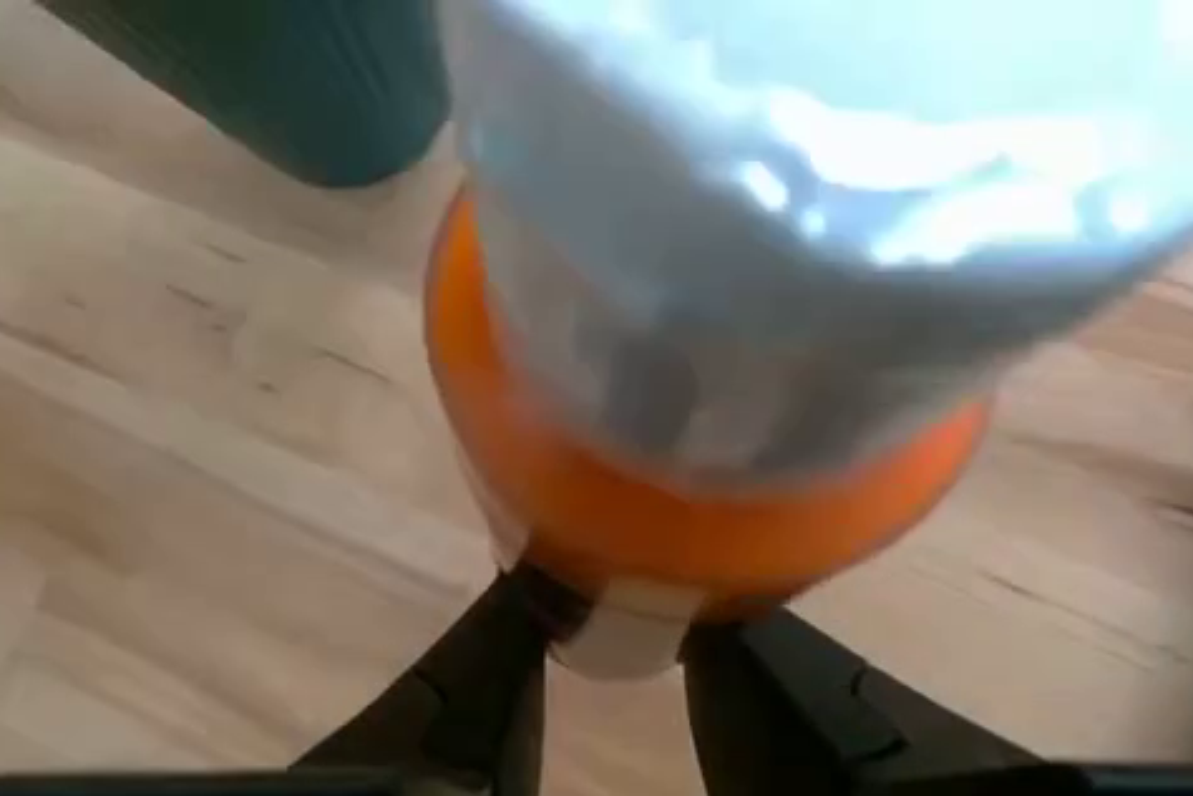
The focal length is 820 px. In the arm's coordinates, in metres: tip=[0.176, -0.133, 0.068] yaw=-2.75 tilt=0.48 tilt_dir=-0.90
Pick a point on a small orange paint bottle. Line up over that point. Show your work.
Small orange paint bottle: at (705, 477)
Going straight down, the gripper lands at: (625, 591)
Gap right in the image ≈ 0.008 m
Gap up in the image ≈ 0.011 m
Image right, in the arm's axes = (cos(yaw), sin(yaw)) = (cos(-2.75), sin(-2.75)) = (-0.924, -0.382)
Image up, in the arm's axes = (-sin(yaw), cos(yaw)) = (0.382, -0.924)
Move = gap right × image right + gap up × image up = 0.008 × (-0.924, -0.382) + 0.011 × (0.382, -0.924) = (-0.003, -0.013) m
Goal = tip + move = (0.176, -0.133) + (-0.003, -0.013) = (0.173, -0.146) m
Distance to move = √((-0.003)² + (-0.013)²) = 0.013 m
Lined up before the move (within 0.02 m)? 0.013 < 0.02, so yes
